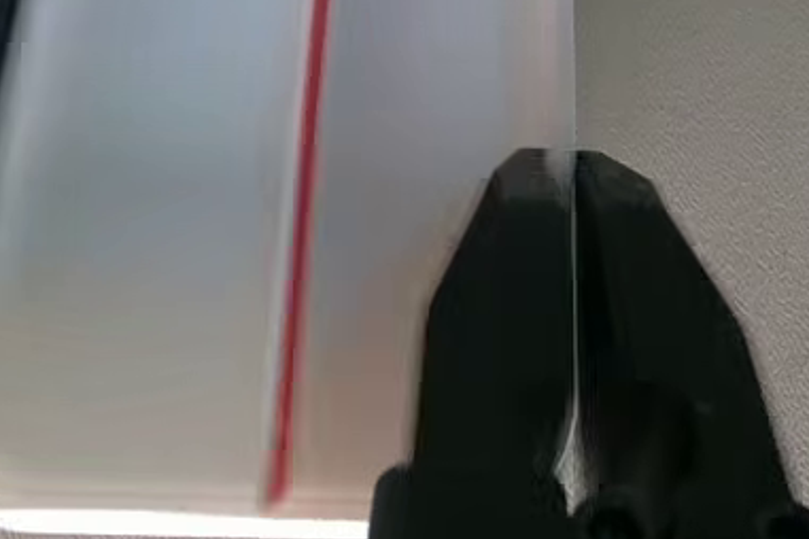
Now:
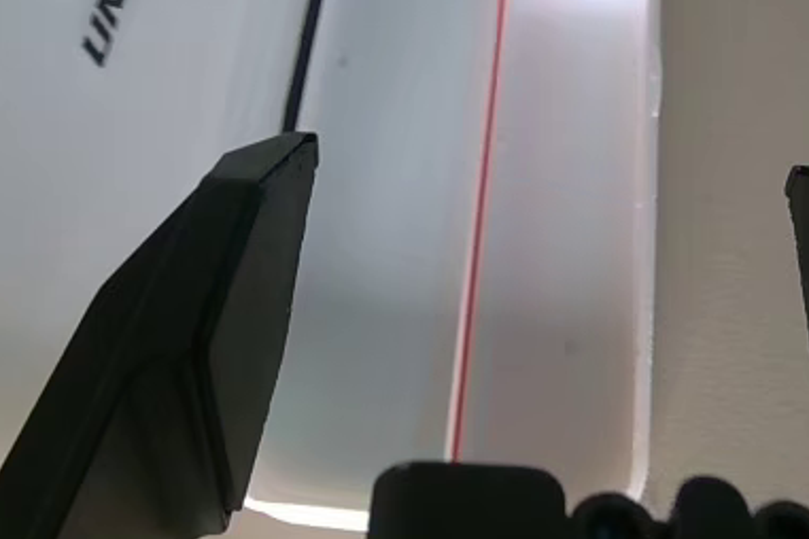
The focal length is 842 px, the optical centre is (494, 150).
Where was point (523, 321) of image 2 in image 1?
[386, 206]
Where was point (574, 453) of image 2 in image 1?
hidden
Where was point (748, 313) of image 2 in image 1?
[696, 181]
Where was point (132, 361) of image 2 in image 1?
on the gripper
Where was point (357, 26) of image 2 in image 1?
out of view
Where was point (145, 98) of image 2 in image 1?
out of view
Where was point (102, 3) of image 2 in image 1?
out of view
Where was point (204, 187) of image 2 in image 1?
on the gripper
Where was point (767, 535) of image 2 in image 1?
on the gripper
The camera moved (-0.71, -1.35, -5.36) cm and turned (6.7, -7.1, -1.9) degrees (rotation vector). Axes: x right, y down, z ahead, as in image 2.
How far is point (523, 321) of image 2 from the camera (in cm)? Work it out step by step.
In image 1: (386, 206)
Lens distortion: small
With the camera's turn undone = (386, 206) rotated by (-6.7, 7.1, 1.9) degrees = (487, 303)
Shift in x = 487 - 523 = -36 px
Pixels from centre = 487 - 494 = -7 px
Depth = (focal length * move right - pixels from centre * move ahead) / shift = (842 * (-0.71) - (-7) * (-5.36)) / (-36) = (-597.82 - 37.52) / (-36) = -635.34 / (-36) = 17.6 cm
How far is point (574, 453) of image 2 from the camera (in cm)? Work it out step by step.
In image 1: hidden, so can't triangulate
Depth ~ 16.1 cm
